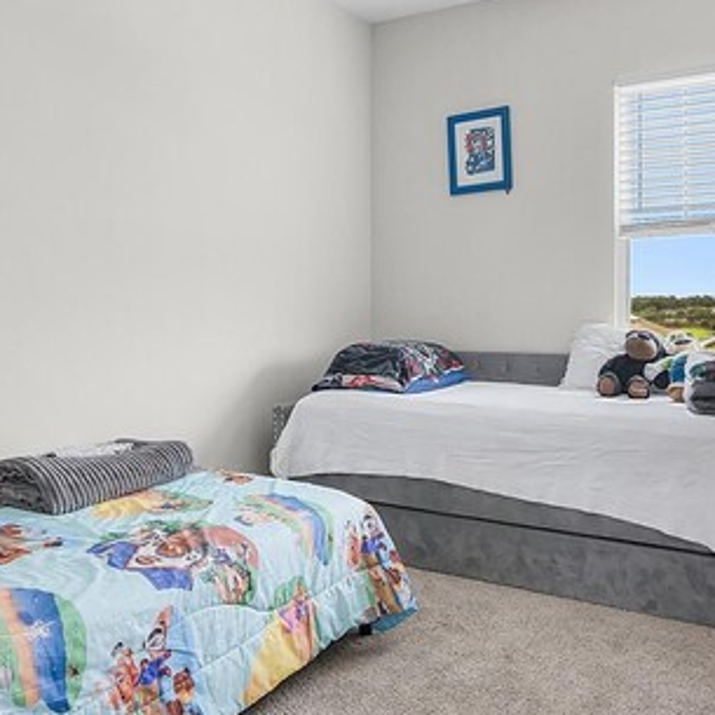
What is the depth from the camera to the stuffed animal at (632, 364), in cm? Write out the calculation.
Opposite edges: (596, 381), (669, 381)
Physical span across the view ≈ 30.5 cm
Apparent span = 669 - 596 = 73 px
Focal length ≈ 790 px
Distance from the camera = focal length · physical span / apparent span = 790 · 30.5 / 73 = 330.1 cm
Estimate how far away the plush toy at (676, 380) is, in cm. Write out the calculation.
Opposite edges: (680, 352), (674, 401)
Physical span across the view ≈ 19.9 cm
Apparent span = √((680 - 674)² + (401 - 352)²) = 49 px
Distance from the camera = focal length · physical span / apparent span = 790 · 19.9 / 49 = 320.8 cm
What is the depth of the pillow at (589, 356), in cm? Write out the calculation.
Opposite edges: (603, 323), (585, 389)
Physical span across the view ≈ 31.1 cm
Apparent span = √((603 - 585)² + (389 - 323)²) = 68 px
Distance from the camera = focal length · physical span / apparent span = 790 · 31.1 / 68 = 361.3 cm
